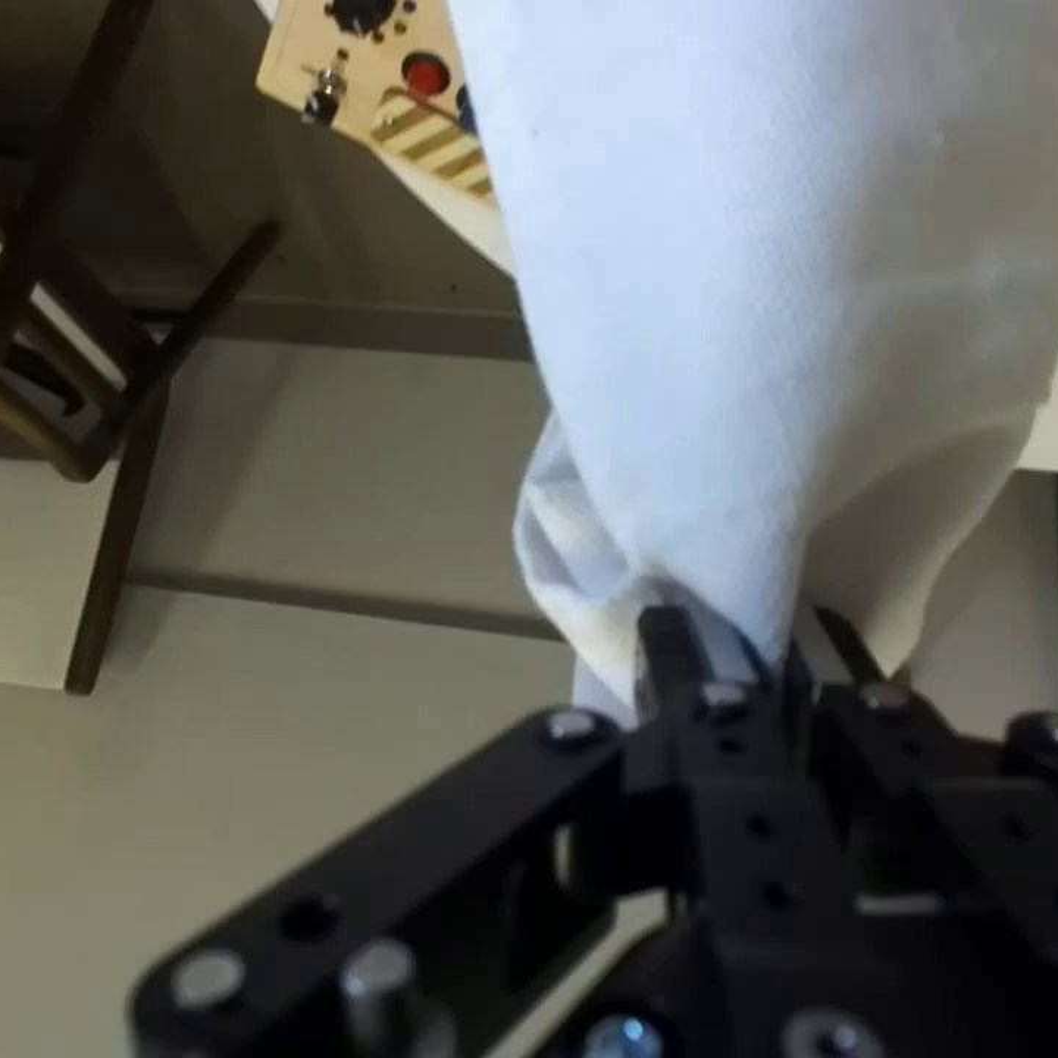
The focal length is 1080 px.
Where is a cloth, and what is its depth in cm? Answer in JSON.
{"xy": [786, 171], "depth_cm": 13.6}
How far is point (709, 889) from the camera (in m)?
0.09
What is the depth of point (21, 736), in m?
1.40
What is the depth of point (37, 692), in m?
1.43
